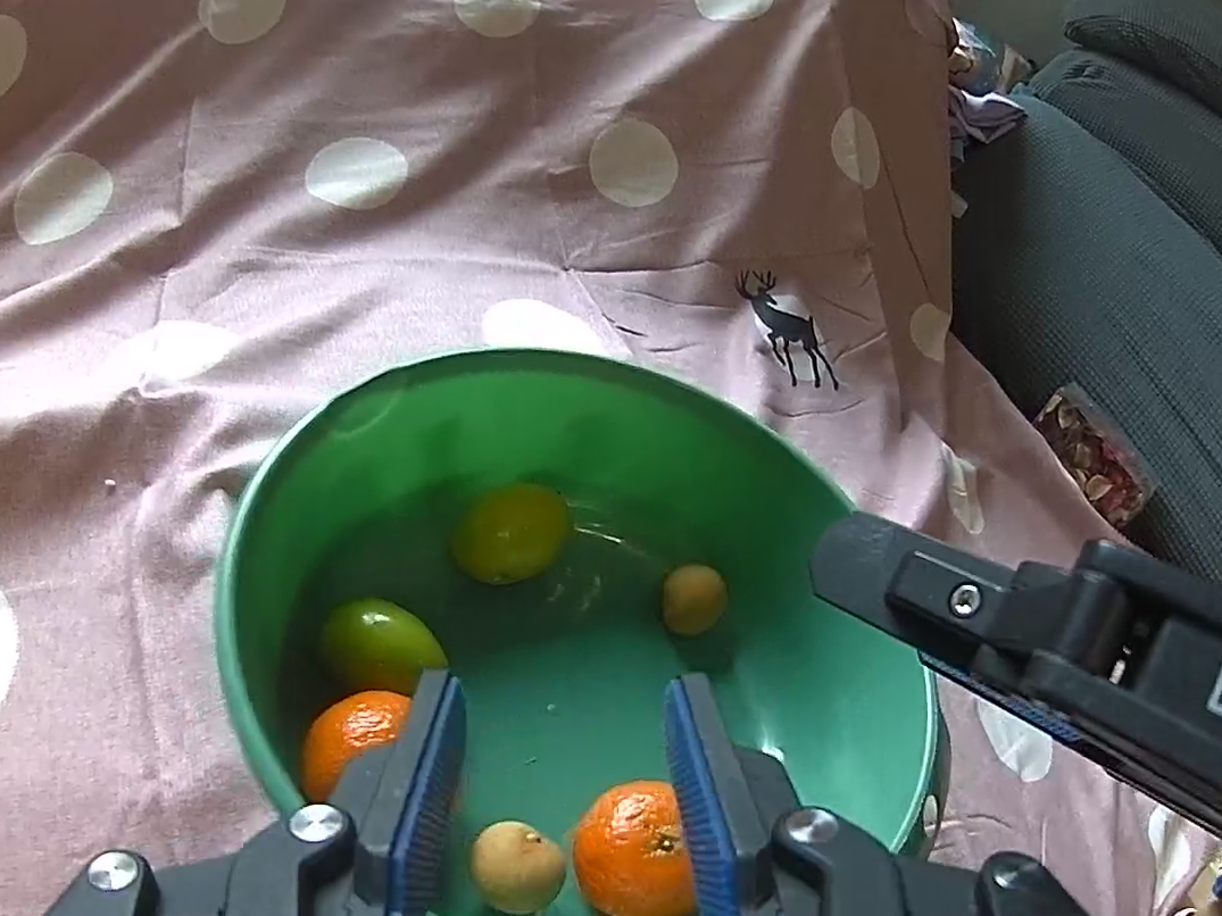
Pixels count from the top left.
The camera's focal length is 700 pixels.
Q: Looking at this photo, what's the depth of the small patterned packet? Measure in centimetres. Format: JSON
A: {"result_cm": 44.4}
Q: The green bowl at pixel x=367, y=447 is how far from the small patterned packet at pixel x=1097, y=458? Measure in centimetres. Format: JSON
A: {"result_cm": 53.7}
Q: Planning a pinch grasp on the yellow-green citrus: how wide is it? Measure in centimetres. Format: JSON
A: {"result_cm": 4.6}
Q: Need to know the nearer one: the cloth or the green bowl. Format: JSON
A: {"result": "green bowl"}
